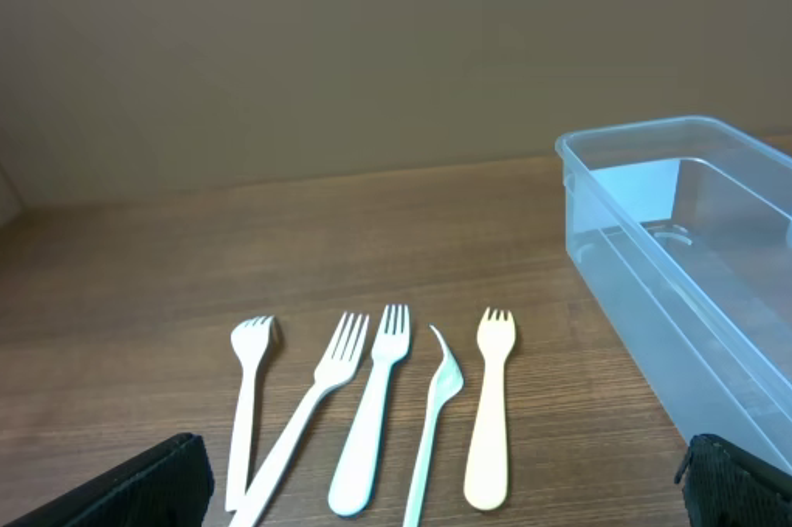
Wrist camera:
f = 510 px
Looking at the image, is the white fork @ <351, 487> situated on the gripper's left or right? Hmm, left.
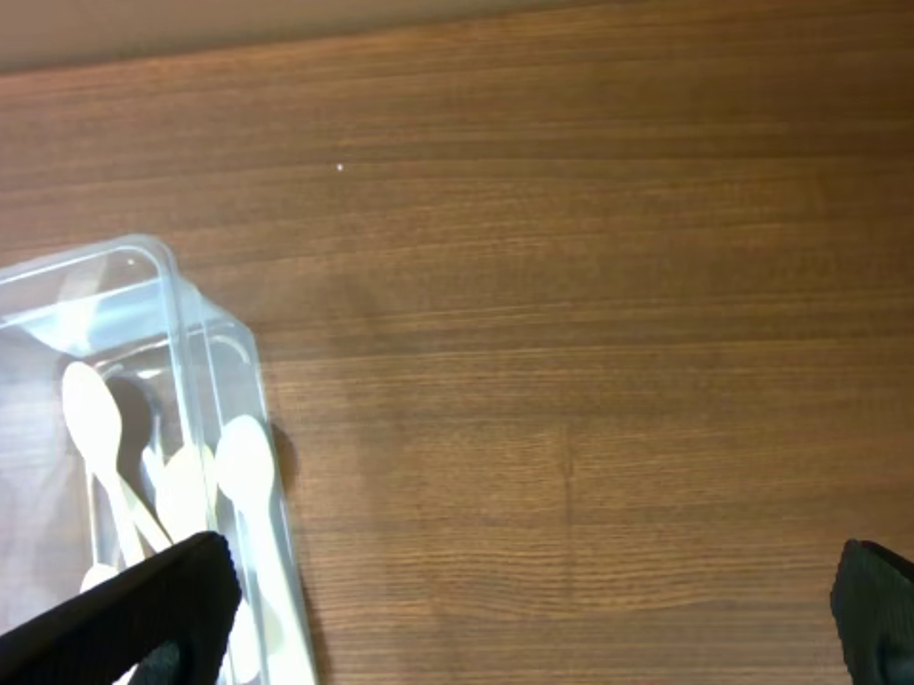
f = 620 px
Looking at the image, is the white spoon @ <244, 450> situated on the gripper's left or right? Hmm, left.
